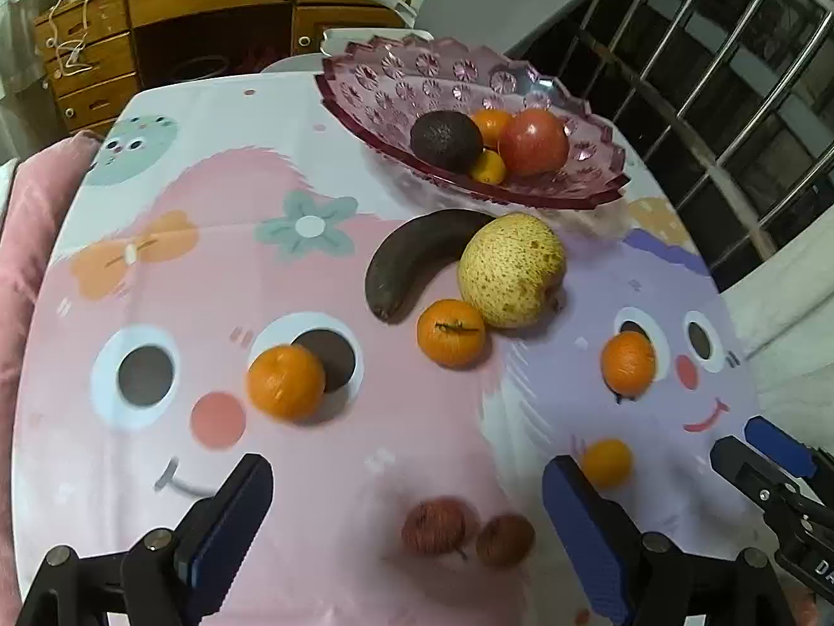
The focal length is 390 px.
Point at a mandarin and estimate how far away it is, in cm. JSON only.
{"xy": [451, 332], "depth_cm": 21.5}
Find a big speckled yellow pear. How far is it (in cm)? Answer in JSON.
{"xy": [511, 270], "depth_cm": 20.7}
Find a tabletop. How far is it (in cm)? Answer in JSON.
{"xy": [291, 611], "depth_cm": 16.8}
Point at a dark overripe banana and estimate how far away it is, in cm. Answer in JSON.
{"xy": [418, 259], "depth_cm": 24.1}
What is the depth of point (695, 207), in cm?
45.3
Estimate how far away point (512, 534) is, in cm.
18.4
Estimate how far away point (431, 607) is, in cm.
18.2
